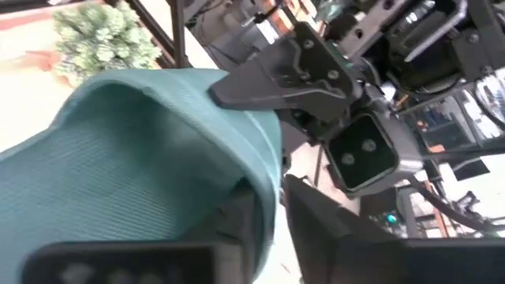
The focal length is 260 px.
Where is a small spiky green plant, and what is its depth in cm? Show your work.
Pixel: (103, 35)
Edge pixels: (57, 50), (146, 30)
Size in pixels = sqrt((146 - 57)^2 + (50 - 30)^2) = 91 px
True size: about 12.2 cm
Distance = focal length * true size / size in pixels = 260 * 12.2 / 91 = 34.9 cm
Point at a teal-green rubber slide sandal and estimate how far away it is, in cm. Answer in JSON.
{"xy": [135, 158], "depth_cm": 13.3}
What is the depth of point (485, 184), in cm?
339.3
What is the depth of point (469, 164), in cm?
338.7
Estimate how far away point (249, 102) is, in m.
0.115
